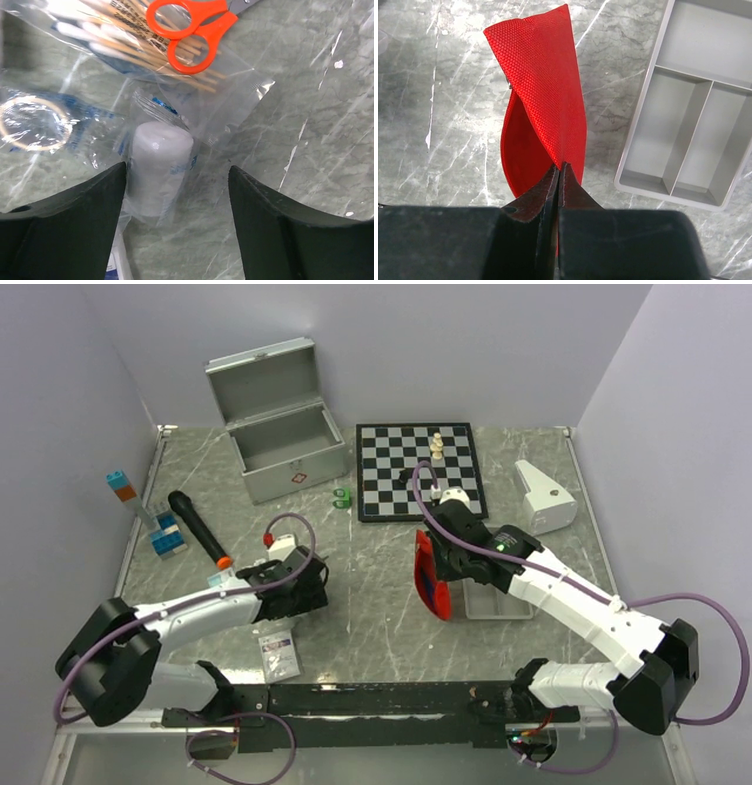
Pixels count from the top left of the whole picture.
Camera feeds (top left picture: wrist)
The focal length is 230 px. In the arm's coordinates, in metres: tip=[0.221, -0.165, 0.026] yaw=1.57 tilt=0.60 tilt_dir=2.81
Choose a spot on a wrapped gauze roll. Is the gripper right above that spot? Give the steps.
Wrapped gauze roll: at (159, 169)
Where the gripper would land: (177, 168)
Offset right in the image ≈ -0.014 m
Offset up in the image ≈ 0.011 m
Image right, in the arm's axes = (cos(yaw), sin(yaw)) = (cos(1.57), sin(1.57)) = (0.001, 1.000)
Image up, in the arm's axes = (-sin(yaw), cos(yaw)) = (-1.000, 0.001)
Move = offset right × image right + offset up × image up = -0.014 × (0.001, 1.000) + 0.011 × (-1.000, 0.001) = (-0.011, -0.014) m
Goal = tip + move = (0.221, -0.165) + (-0.011, -0.014) = (0.210, -0.179) m
Distance to move = √((-0.011)² + (-0.014)²) = 0.018 m
Lined up (within 0.02 m)? 0.018 < 0.02, so yes
